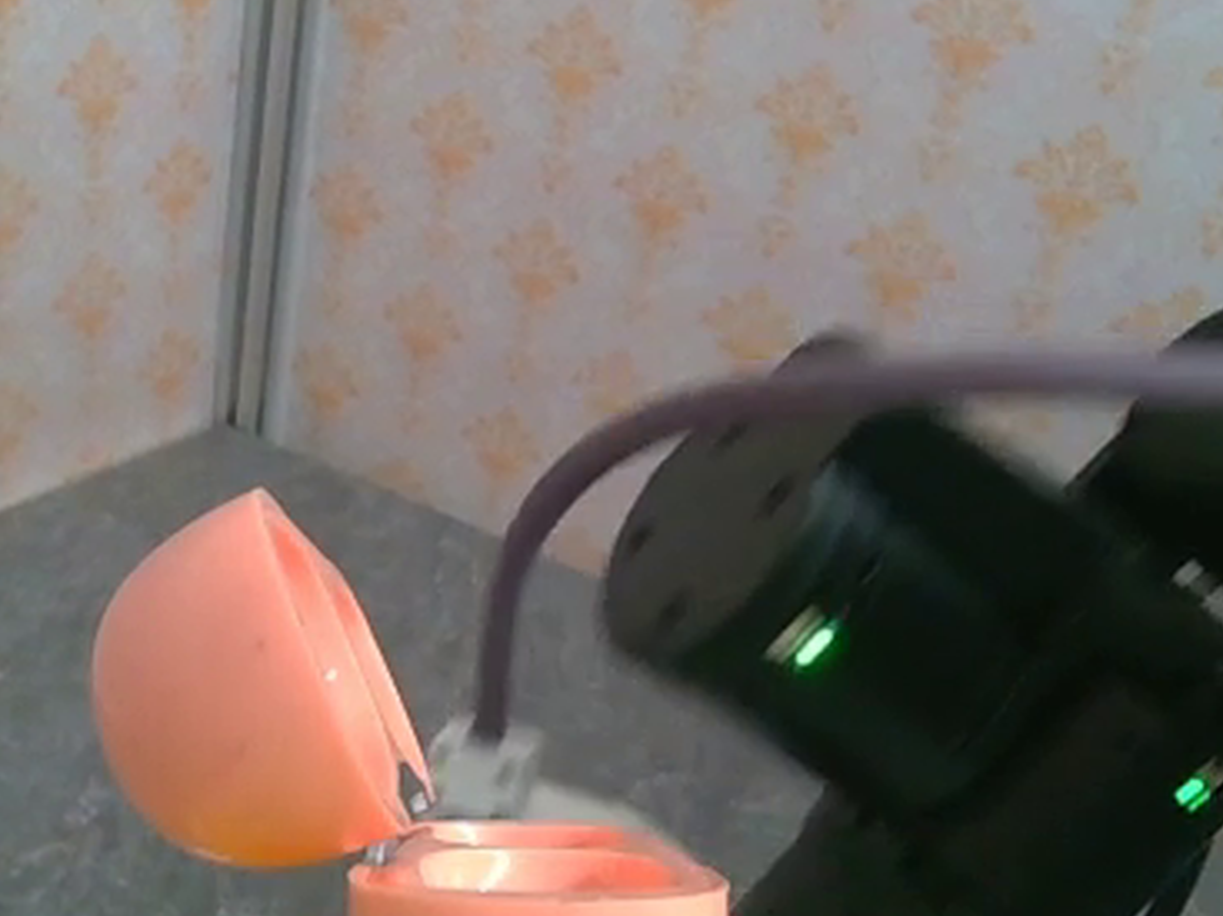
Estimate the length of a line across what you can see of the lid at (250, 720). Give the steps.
Actual span ≈ 1.9 cm
Opposite edges: (168, 540), (314, 861)
Apparent span = √((314 - 168)² + (861 - 540)²) = 353 px
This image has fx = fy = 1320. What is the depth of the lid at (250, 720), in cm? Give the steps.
Distance = focal length × actual span / apparent span = 1320 × 1.9 / 353 = 7.1 cm
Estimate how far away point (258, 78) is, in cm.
82.5
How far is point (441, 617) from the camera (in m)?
0.718
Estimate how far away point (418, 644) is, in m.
0.689
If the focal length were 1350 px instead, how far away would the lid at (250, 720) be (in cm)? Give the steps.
Distance = focal length × actual span / apparent span = 1350 × 1.9 / 353 = 7.3 cm
